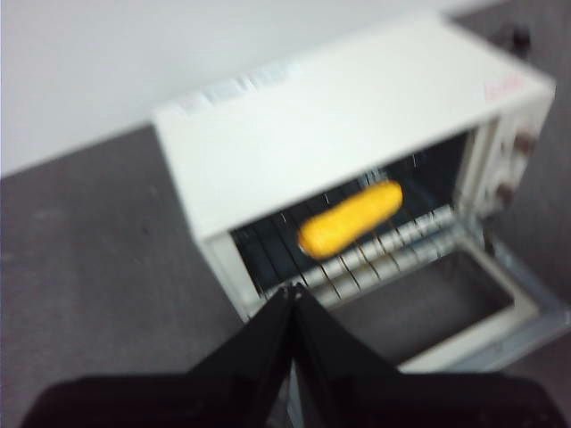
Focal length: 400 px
[request] Camera directions only: what left/right, up/down and forward/back move takes the corn located at (350, 219) to the oven located at (357, 106)?
[reply] 0.003 m right, then 0.110 m up, then 0.025 m back
[request] Is the width of the corn over 0.02 m? Return a boolean.
[reply] true
